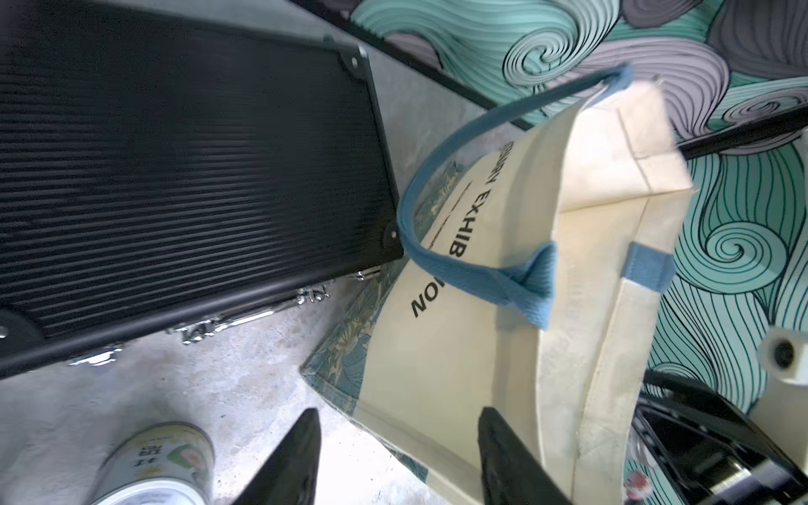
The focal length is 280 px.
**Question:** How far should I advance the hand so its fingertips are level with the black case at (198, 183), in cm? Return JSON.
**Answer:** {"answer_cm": 14.0}

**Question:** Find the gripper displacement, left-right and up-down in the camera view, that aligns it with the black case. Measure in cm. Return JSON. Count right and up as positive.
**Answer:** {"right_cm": -14.3, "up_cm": 4.1}

